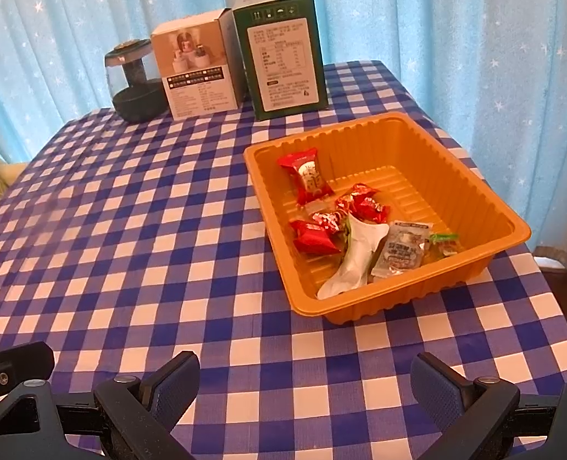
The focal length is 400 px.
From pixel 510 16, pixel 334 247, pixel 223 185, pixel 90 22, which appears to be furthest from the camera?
pixel 90 22

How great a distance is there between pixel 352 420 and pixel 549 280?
4.161 feet

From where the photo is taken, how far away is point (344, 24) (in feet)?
2.766

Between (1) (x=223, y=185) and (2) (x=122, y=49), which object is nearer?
(1) (x=223, y=185)

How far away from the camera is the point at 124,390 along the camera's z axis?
0.084 metres

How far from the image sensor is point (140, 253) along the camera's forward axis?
19.01 inches

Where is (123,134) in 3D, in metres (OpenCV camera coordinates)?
(-0.329, -0.200, 0.788)

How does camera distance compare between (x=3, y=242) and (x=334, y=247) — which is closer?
(x=334, y=247)

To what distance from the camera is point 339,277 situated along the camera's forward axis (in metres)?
0.370

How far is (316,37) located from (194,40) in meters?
0.224

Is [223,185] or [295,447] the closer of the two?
[295,447]

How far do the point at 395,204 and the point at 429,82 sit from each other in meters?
0.619

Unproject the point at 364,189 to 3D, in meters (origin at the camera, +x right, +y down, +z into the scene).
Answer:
(0.093, -0.047, 0.468)

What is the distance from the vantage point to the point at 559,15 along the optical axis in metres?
0.680

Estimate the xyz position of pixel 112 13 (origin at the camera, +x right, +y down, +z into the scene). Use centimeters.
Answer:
(-47.3, -60.1, 95.6)

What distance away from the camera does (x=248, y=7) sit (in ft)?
1.865

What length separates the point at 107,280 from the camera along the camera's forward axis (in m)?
0.458

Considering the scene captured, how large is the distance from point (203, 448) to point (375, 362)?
0.157m

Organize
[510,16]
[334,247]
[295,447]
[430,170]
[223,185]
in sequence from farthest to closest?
[510,16] → [223,185] → [430,170] → [334,247] → [295,447]

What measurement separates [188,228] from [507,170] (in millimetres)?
861

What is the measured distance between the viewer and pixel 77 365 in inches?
14.44

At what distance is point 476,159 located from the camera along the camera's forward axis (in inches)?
39.60

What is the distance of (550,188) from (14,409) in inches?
49.53
